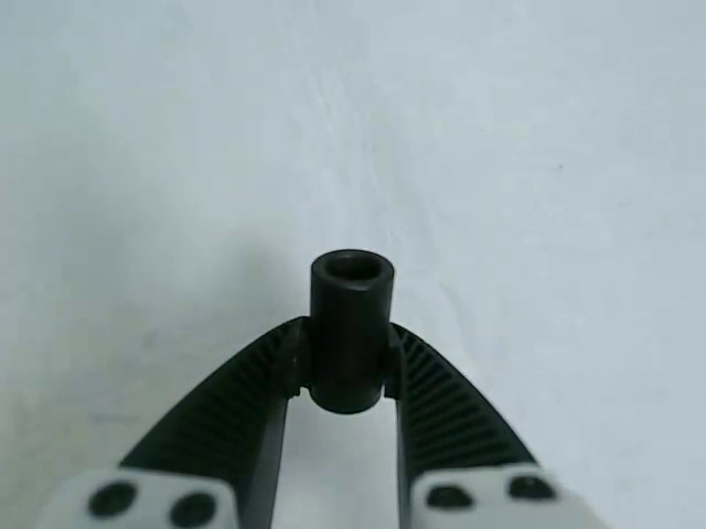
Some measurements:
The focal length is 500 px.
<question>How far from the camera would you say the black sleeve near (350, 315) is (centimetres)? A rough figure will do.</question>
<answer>It's 12 cm away.</answer>
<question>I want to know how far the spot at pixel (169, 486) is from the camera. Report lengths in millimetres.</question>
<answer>Close to 74 mm.</answer>
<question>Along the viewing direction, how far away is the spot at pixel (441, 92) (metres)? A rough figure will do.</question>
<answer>0.18 m.</answer>
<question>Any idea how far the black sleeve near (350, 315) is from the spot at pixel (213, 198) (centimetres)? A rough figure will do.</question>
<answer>Around 9 cm.</answer>
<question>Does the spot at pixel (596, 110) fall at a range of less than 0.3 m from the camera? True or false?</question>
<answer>True.</answer>
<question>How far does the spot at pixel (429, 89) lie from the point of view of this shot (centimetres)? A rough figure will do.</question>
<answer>About 18 cm.</answer>
